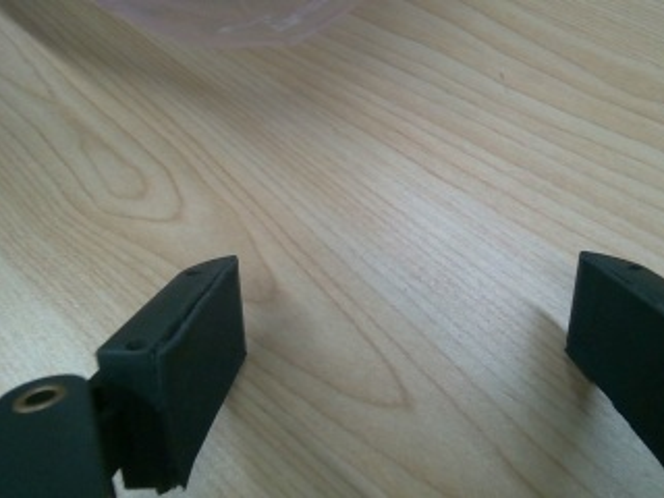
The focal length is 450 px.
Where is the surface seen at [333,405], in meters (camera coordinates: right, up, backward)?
(0.000, -0.034, -0.098)

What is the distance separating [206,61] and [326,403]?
4.75 inches

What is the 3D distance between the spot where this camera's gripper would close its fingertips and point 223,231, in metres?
0.050

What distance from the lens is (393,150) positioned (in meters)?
0.131

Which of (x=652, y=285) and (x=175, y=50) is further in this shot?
(x=175, y=50)

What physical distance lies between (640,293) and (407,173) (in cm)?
7.2

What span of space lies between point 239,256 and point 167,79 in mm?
74

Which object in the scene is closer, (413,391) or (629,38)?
(413,391)

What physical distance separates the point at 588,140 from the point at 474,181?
0.129ft

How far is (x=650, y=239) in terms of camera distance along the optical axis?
0.362 ft

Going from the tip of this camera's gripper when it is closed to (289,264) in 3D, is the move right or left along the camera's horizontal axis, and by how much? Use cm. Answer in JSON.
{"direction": "left", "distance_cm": 2.9}

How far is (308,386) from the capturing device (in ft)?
0.329

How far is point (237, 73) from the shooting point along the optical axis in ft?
0.500

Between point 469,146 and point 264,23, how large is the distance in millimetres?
90

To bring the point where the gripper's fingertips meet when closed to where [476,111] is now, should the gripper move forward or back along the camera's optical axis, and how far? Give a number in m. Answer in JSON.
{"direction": "forward", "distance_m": 0.026}

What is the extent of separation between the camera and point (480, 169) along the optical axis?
0.412 feet

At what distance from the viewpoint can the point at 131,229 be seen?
4.90 inches

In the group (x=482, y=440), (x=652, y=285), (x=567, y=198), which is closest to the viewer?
(x=652, y=285)

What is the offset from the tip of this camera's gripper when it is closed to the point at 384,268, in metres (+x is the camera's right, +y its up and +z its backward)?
(-0.005, 0.002, -0.002)

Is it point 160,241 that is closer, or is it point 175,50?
point 160,241

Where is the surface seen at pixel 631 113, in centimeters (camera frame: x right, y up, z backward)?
(9.3, 4.2, -13.2)

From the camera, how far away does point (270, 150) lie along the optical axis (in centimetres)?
13.5

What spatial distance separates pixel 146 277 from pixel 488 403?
87mm

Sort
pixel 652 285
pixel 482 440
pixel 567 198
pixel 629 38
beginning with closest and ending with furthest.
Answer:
pixel 652 285
pixel 482 440
pixel 567 198
pixel 629 38

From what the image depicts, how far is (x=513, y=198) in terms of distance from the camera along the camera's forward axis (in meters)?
0.120

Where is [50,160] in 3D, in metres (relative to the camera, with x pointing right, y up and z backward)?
(-0.082, 0.026, -0.139)

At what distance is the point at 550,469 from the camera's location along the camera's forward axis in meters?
0.088
